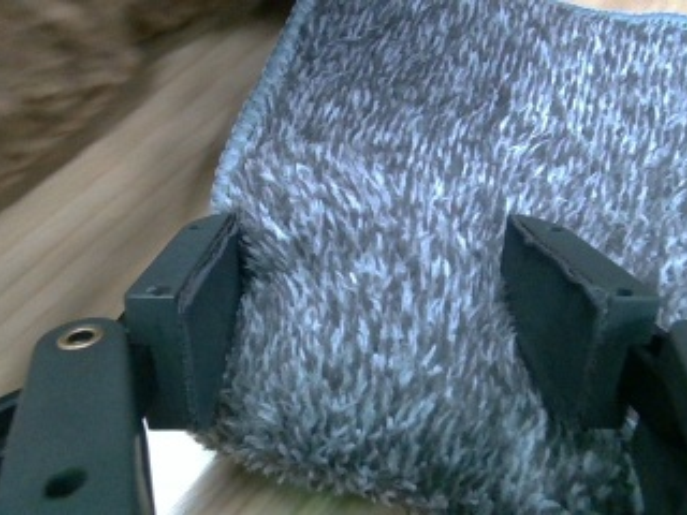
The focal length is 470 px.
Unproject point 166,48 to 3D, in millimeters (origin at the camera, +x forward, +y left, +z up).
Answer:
(144, 55, 66)

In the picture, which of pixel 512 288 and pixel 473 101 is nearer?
pixel 512 288

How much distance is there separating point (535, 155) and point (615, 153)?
0.019 metres

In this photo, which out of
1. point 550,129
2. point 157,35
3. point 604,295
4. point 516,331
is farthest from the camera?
point 157,35

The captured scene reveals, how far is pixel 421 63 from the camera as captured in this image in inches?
4.78

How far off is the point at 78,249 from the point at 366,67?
0.087 m

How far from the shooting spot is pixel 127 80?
13.7cm

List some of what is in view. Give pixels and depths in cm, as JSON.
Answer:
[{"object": "cloth", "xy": [445, 151], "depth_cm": 10.6}]

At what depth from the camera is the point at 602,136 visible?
0.358 ft

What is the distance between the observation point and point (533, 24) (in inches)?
5.16

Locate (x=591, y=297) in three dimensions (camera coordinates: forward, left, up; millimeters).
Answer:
(69, -37, -6)

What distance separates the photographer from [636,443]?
69 mm

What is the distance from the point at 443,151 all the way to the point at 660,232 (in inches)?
1.91

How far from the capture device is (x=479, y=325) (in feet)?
0.289

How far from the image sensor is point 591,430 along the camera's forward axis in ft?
0.248

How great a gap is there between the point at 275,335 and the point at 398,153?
5.0cm

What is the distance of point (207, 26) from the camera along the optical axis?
0.491 feet

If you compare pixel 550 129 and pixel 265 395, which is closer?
pixel 265 395
